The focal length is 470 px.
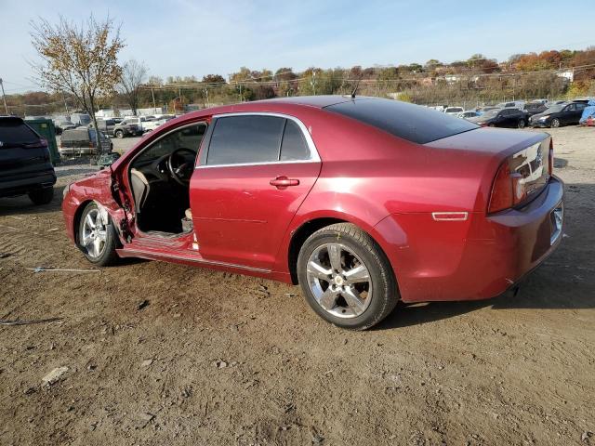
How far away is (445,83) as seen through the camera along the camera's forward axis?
62.2 metres

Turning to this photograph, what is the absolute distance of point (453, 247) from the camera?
107 inches

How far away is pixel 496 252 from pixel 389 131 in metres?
1.05

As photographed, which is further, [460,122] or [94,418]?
[460,122]

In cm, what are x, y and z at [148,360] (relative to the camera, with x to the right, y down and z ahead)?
(-98, 90, 305)

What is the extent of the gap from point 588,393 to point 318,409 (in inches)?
55.0

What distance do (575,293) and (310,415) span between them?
234 cm

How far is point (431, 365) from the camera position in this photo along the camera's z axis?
276 centimetres

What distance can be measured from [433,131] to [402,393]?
1844mm

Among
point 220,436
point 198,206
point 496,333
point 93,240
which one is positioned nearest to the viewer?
point 220,436

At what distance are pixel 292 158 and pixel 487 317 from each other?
177 centimetres

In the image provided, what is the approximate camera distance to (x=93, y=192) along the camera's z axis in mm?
4895

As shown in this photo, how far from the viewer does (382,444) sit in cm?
218

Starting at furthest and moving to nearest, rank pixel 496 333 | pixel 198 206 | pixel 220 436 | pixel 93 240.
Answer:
pixel 93 240, pixel 198 206, pixel 496 333, pixel 220 436

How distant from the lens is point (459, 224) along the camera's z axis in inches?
104

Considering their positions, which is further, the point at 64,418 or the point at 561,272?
the point at 561,272

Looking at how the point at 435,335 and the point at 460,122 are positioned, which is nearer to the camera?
the point at 435,335

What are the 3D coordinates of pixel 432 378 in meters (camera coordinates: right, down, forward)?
(0.77, 0.88, 2.64)

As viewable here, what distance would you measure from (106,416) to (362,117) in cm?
245

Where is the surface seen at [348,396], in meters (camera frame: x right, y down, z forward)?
(0.28, 0.95, 2.54)

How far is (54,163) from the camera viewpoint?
16.7 meters

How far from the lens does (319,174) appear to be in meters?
3.13

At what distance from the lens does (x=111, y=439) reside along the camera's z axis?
2346 millimetres
